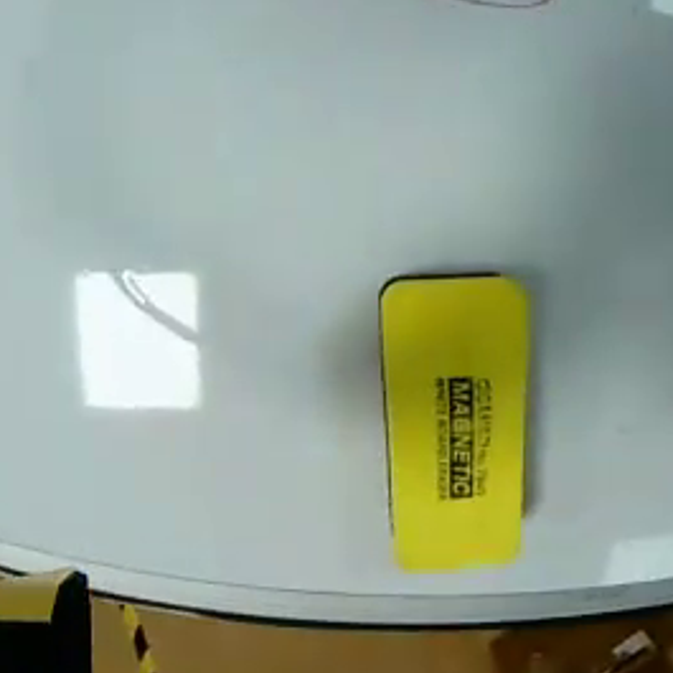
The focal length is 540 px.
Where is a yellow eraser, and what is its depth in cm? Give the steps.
Location: (455, 333)
Edges: (387, 422), (524, 422)
Apparent size = 524 - 387 = 137 px
True size ≈ 4.8 cm
Depth = focal length · true size / apparent size = 540 · 4.8 / 137 = 18.9 cm
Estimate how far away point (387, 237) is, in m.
0.193
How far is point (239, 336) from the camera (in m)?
0.199
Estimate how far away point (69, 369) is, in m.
0.199
